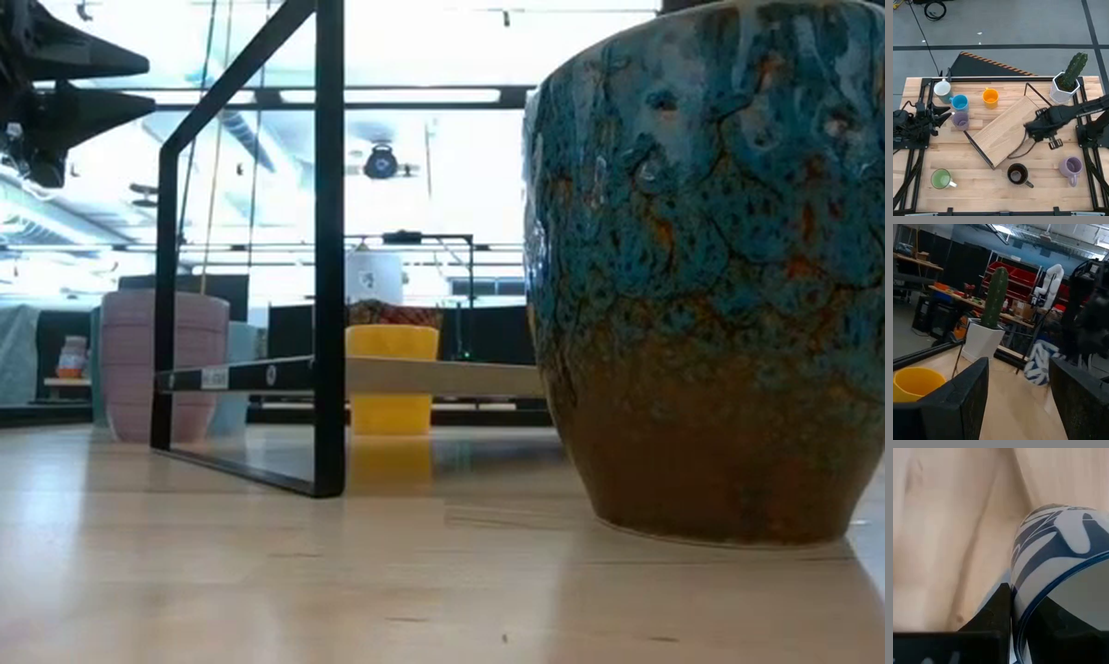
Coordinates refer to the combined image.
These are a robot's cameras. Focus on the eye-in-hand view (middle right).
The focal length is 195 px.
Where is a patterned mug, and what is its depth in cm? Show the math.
Location: (1039, 365)
Edge pixels: (1029, 380), (1053, 345)
Size in the image = sqrt((1053 - 1029)**2 + (380 - 345)**2) = 42 px
True size ~ 11.6 cm
Distance from the camera = focal length * true size / size in the image = 195 * 11.6 / 42 = 53.9 cm
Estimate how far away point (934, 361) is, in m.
0.624
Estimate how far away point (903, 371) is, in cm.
34.5
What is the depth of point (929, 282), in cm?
427.0
